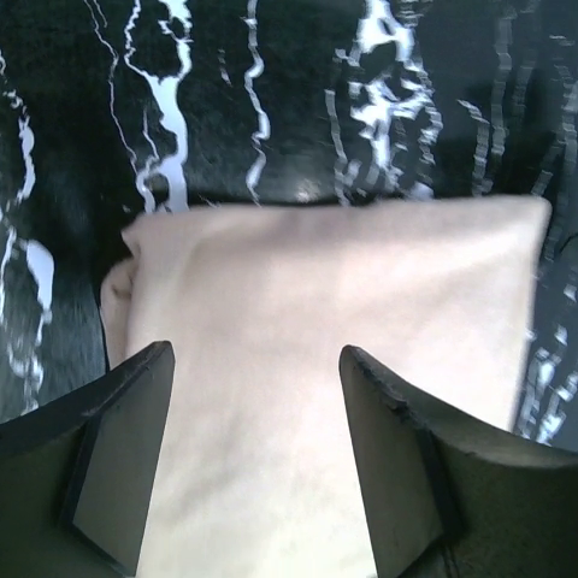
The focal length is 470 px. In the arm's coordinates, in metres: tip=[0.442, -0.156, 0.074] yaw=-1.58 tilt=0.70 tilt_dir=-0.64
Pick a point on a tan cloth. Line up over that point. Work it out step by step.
Tan cloth: at (258, 294)
Spot straight below the gripper: (204, 307)
Error right in the image ≈ 0.023 m
Error up in the image ≈ 0.003 m
Image right, in the arm's axes = (cos(yaw), sin(yaw)) = (cos(-1.58), sin(-1.58)) = (-0.009, -1.000)
Image up, in the arm's axes = (-sin(yaw), cos(yaw)) = (1.000, -0.009)
Move = error right * image right + error up * image up = 0.023 * (-0.009, -1.000) + 0.003 * (1.000, -0.009) = (0.003, -0.023) m
New position = tip + move = (0.442, -0.156) + (0.003, -0.023) = (0.445, -0.179) m
Length of the move = sqrt(0.003^2 + (-0.023)^2) = 0.023 m
Lined up already (within 0.02 m)? 0.023 >= 0.02, so no
